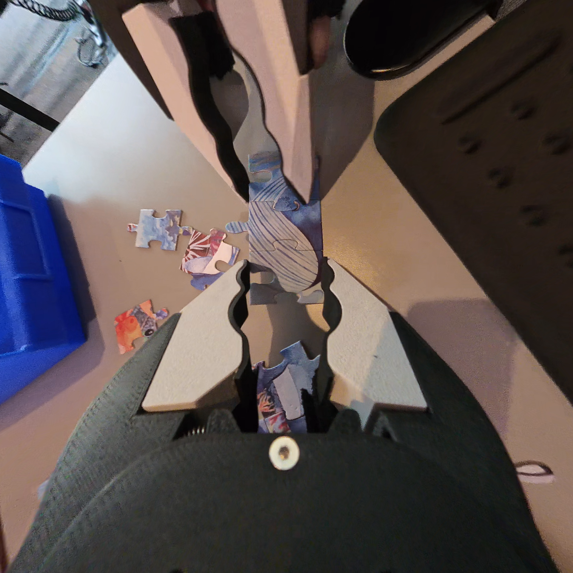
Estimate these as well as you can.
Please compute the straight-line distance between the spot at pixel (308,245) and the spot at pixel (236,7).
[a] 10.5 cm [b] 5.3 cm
[a] 10.5 cm
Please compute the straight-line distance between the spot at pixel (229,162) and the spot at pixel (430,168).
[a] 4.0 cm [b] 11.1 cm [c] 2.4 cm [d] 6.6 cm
[b] 11.1 cm
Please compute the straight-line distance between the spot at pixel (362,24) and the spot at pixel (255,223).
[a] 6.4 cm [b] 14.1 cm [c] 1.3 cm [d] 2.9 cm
[b] 14.1 cm
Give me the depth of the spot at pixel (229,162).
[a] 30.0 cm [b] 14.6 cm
[b] 14.6 cm
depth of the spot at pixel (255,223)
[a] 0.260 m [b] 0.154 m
[b] 0.154 m
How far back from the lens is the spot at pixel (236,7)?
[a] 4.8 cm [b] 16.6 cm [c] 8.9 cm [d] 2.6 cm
[c] 8.9 cm
